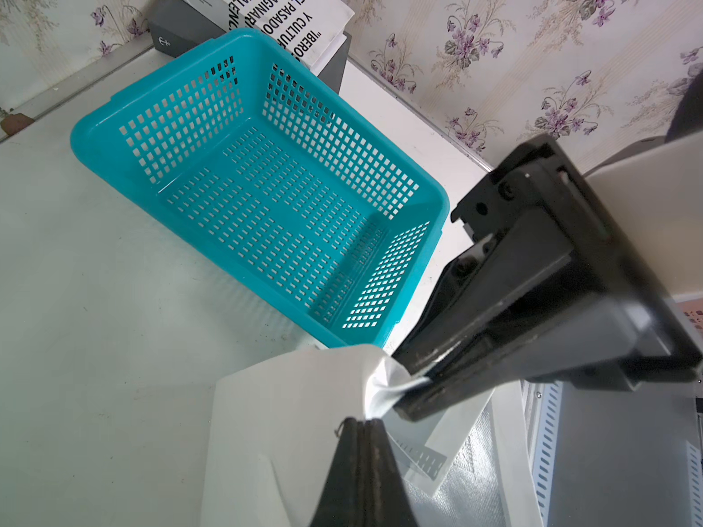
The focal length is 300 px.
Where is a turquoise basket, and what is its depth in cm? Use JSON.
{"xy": [227, 143], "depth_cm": 43.4}
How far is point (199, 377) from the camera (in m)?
0.335
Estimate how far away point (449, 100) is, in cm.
66.8
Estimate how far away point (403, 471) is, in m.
0.318
